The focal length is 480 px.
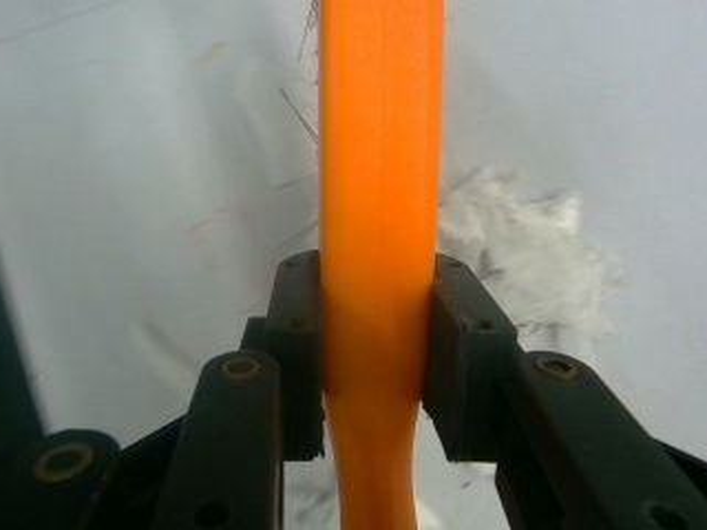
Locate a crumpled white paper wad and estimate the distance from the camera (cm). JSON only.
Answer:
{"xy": [522, 255], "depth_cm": 20.8}

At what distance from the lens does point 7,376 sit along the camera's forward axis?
212mm

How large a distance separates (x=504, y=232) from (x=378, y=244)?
13.5 centimetres

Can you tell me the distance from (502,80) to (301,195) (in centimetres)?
10.3

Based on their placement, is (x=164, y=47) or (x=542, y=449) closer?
(x=542, y=449)

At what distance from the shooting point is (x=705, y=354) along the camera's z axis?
20.7cm

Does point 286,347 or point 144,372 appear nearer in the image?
point 286,347

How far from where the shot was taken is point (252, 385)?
6.7 cm

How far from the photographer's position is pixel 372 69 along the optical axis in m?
0.082

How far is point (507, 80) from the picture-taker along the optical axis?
21.7cm

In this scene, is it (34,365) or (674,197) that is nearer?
(34,365)

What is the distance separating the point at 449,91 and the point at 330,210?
0.496ft

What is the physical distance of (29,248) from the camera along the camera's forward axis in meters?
0.198

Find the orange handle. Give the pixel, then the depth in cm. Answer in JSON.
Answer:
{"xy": [378, 199], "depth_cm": 8.6}

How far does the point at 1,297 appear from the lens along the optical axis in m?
0.196

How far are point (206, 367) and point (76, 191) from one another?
171 millimetres

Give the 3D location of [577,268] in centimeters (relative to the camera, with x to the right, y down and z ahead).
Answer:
(9.4, 0.1, 20.8)

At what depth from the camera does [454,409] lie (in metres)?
0.079

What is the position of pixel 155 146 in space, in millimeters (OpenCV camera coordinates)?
(-87, -52, 205)
